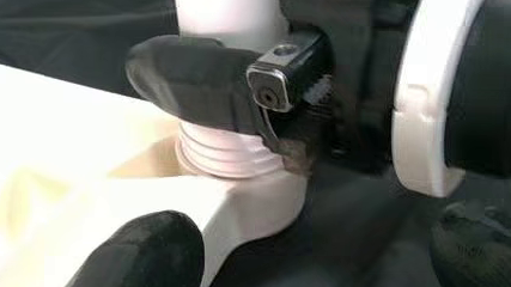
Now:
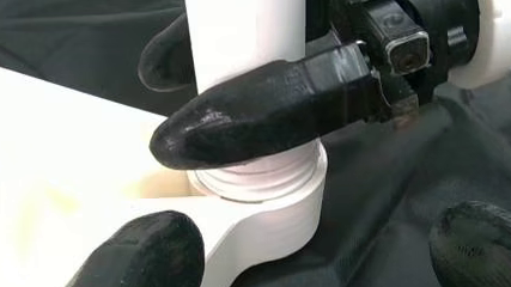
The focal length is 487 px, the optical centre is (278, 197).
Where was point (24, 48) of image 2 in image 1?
[18, 49]
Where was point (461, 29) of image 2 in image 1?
moved
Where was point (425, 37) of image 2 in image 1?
moved
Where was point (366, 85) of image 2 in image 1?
moved
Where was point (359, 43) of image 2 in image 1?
moved
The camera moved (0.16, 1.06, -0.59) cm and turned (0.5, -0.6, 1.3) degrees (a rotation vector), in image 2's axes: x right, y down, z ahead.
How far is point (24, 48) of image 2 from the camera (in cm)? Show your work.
In image 1: (18, 49)
Lens distortion: small
Corrected for the turn = (18, 49) rotated by (-0.5, 0.6, -1.3) degrees = (22, 60)
Parallax in y = 60 - 48 = 12 px
Pixels from centre = 60 - 197 = -137 px
Depth = (focal length * move down - pixels from centre * move ahead) / parallax = (487 * 1.06 - (-137) * (-0.59)) / 12 = (516.22 - 80.83) / 12 = 435.39 / 12 = 36.3 cm
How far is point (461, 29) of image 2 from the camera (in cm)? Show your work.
In image 1: it moved, so can't triangulate
Depth: about 14.0 cm
